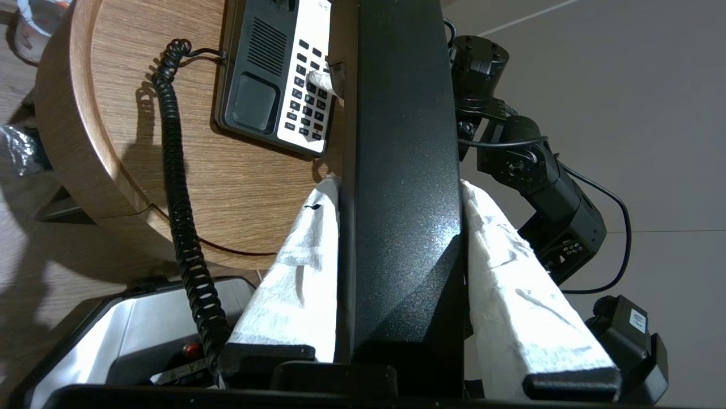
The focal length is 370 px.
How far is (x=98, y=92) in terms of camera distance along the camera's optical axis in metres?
0.330

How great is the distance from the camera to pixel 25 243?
71.8 cm

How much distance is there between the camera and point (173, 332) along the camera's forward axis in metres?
0.690

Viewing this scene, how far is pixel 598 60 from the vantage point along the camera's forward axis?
76.2 cm

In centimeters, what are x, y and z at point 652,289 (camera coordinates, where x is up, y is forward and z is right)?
(-15.3, 69.9, 55.2)

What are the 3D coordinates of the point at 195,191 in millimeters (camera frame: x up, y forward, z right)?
(20, 394, -181)

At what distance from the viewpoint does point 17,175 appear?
71.7 centimetres

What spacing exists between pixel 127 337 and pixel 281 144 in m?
0.463

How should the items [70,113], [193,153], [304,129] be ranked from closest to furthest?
[70,113] → [193,153] → [304,129]

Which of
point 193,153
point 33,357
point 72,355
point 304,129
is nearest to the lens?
point 193,153

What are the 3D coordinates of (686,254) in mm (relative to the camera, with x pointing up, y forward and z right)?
(-82, 668, 590)

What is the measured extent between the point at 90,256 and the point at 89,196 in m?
0.537

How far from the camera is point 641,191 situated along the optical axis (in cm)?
71.3

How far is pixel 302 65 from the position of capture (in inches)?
18.05

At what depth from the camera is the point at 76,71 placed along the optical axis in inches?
12.43

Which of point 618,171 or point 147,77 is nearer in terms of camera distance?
point 147,77

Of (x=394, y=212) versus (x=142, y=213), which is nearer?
(x=394, y=212)

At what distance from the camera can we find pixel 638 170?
2.348 ft

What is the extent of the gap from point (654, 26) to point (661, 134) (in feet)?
0.688

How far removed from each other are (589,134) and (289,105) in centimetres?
65.3

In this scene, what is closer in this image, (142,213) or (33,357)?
(142,213)

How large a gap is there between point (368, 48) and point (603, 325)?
0.728 ft

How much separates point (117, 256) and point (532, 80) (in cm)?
104.0
